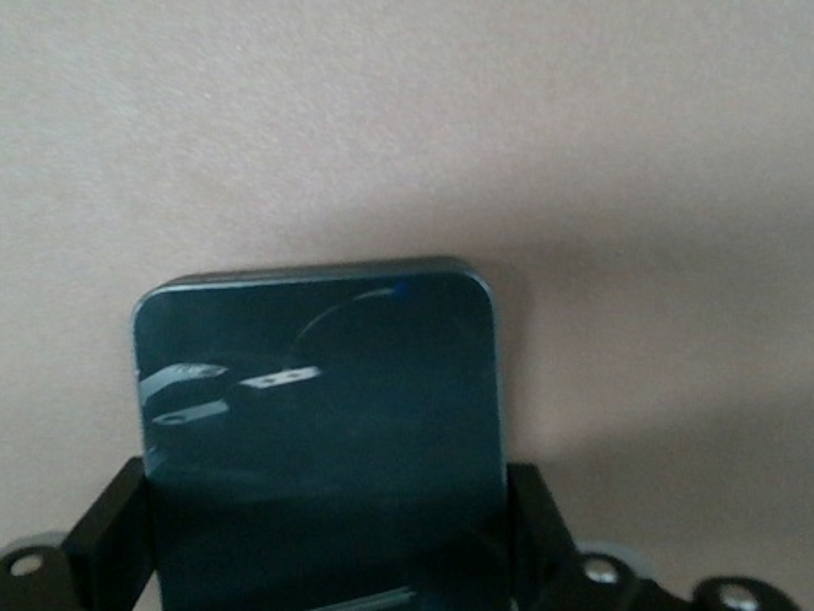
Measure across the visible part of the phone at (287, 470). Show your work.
Physical size ≈ 7.1 cm
Edge pixels: (149, 480), (502, 455)
Size in the image = sqrt((502 - 149)^2 + (480 - 455)^2) = 354 px
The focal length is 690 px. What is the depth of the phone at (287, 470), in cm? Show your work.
Depth = focal length * physical size / size in the image = 690 * 7.1 / 354 = 13.8 cm
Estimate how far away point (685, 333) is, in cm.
14.6
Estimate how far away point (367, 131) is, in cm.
15.0
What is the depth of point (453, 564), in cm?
13.6
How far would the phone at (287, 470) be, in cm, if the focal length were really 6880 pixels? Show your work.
Depth = focal length * physical size / size in the image = 6880 * 7.1 / 354 = 138.0 cm
